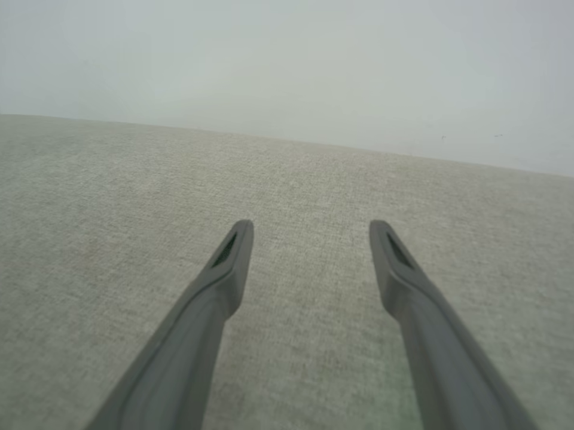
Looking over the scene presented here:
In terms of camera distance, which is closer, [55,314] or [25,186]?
[55,314]

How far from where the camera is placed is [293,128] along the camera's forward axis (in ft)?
1.555

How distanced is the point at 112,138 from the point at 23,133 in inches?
4.37

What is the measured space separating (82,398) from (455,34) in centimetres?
45.9

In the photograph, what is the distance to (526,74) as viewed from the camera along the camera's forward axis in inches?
13.06

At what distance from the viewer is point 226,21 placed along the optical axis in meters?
0.421

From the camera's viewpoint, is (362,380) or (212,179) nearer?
(362,380)

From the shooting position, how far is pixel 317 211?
17.7 centimetres

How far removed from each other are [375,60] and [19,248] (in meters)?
0.410

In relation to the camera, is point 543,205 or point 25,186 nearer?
point 543,205

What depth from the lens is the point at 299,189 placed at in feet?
0.661

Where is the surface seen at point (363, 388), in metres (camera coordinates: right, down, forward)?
(0.025, 0.057, 0.094)

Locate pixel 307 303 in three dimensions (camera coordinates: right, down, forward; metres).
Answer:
(0.009, 0.037, 0.123)

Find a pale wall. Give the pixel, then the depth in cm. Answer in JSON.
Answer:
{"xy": [344, 60], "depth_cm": 39.5}

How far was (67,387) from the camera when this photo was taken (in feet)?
0.326

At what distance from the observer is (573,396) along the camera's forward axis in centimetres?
8.7

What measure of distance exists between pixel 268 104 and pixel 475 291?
1.371 feet

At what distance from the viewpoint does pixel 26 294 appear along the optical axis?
0.132 metres
